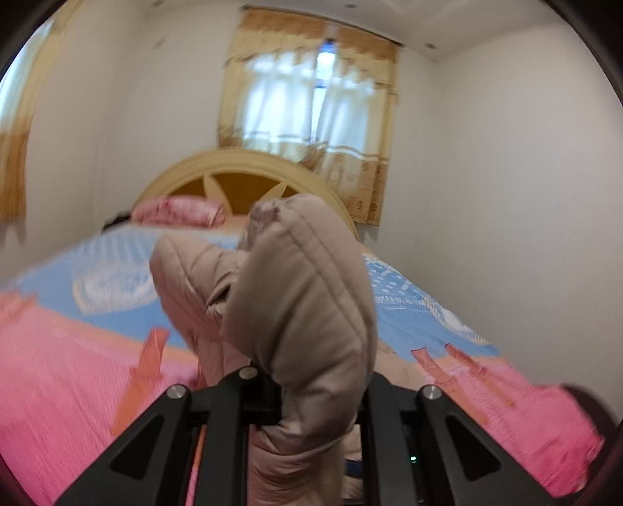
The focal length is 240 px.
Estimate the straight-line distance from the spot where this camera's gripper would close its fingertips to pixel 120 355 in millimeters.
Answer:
407

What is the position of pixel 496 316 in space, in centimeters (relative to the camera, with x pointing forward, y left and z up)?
(117.0, -126.8, -33.7)

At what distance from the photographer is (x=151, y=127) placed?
1.44 meters

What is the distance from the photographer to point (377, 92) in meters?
1.62

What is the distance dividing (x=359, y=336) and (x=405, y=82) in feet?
8.33

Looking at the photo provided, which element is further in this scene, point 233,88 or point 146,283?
point 233,88

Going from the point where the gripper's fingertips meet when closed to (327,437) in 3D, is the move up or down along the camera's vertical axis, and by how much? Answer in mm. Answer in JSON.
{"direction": "down", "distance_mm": 26}

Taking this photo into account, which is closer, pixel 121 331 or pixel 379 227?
pixel 121 331

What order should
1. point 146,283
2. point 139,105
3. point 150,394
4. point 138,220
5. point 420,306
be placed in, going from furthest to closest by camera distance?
1. point 139,105
2. point 138,220
3. point 420,306
4. point 146,283
5. point 150,394

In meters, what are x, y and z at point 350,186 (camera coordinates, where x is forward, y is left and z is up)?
(1.885, -0.377, 0.657)

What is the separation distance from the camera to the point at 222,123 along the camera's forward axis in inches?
60.70

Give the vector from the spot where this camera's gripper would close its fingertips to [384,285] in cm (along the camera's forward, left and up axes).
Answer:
(78.4, -31.8, -4.8)

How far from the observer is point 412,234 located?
2140 mm

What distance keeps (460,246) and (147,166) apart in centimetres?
259.0

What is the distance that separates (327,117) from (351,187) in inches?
24.59

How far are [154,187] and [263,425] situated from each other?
204.0 cm

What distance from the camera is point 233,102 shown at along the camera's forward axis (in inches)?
59.17

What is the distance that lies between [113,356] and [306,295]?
0.46 meters

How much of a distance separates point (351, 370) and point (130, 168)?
7.385 ft

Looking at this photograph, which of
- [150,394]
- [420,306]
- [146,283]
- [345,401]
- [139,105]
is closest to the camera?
[345,401]

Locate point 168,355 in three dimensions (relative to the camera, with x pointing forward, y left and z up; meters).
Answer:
(0.365, 0.251, -0.166)

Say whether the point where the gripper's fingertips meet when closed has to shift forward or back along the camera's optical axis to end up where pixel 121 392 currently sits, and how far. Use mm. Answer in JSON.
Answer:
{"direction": "forward", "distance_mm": 119}

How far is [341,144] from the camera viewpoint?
177.3 cm

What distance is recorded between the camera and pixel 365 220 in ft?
6.41

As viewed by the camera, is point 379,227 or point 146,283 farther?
point 379,227

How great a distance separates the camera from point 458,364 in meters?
0.47

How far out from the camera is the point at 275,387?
0.253 ft
